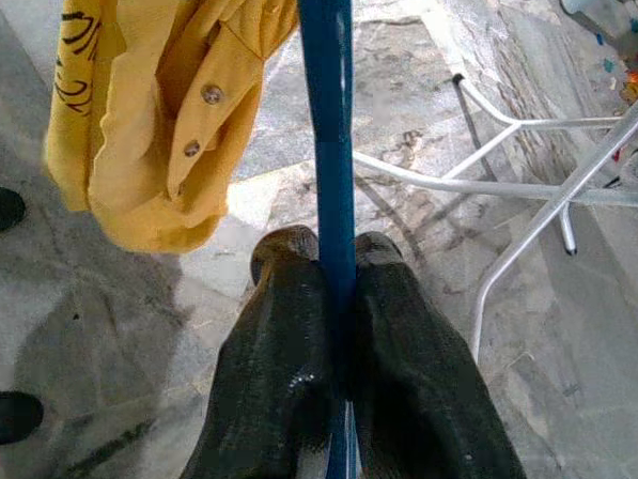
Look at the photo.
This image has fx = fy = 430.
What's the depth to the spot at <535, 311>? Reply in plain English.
The depth is 41.8 in.
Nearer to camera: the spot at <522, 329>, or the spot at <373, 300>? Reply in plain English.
The spot at <373, 300>, it seems.
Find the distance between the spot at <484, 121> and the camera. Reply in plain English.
44.9 in or so.
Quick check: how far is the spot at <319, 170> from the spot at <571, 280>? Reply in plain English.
It's about 50.2 in.
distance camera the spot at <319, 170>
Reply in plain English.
About 2.8 in.
